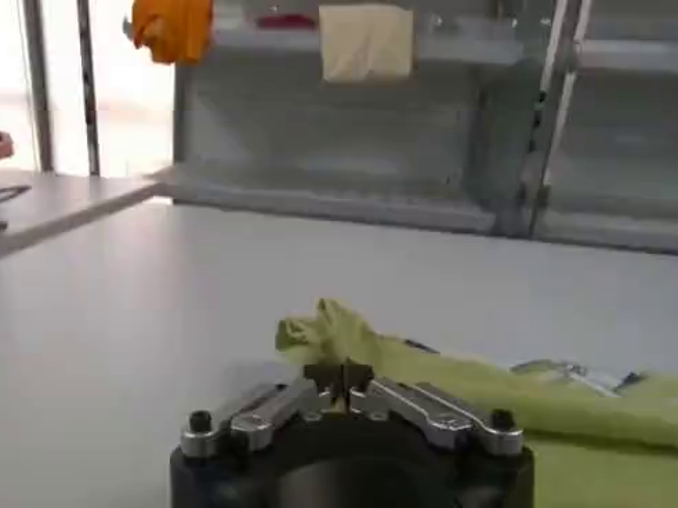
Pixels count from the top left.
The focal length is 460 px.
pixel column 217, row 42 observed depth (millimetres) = 1019
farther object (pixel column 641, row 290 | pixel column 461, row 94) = pixel column 461, row 94
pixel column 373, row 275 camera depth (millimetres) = 442
